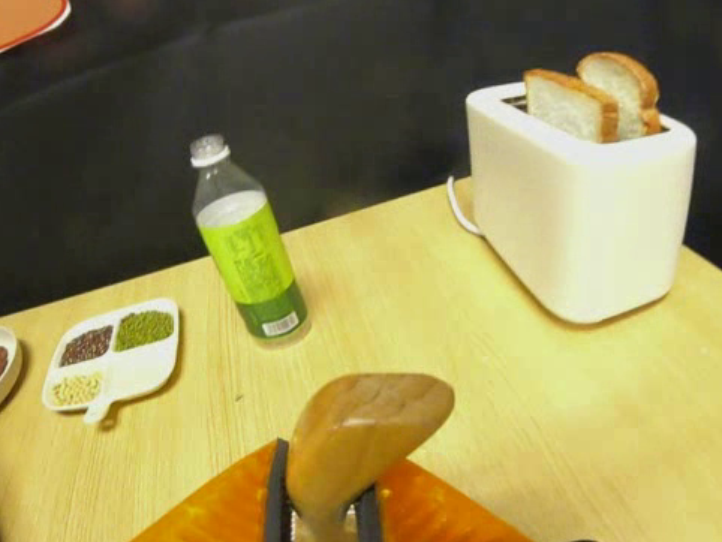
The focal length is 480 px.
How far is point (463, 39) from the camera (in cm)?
55.2
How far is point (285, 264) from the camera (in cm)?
39.6
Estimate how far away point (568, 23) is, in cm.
53.7
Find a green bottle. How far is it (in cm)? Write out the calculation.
Position in the image: (232, 204)
Edge pixels: (208, 249), (276, 225)
Size in the image = sqrt((276 - 208)^2 + (249 - 225)^2) = 72 px
Physical size ≈ 5.8 cm
Distance = focal length * physical size / size in the image = 480 * 5.8 / 72 = 38.7 cm
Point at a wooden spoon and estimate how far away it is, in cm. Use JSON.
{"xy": [372, 416], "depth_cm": 9.4}
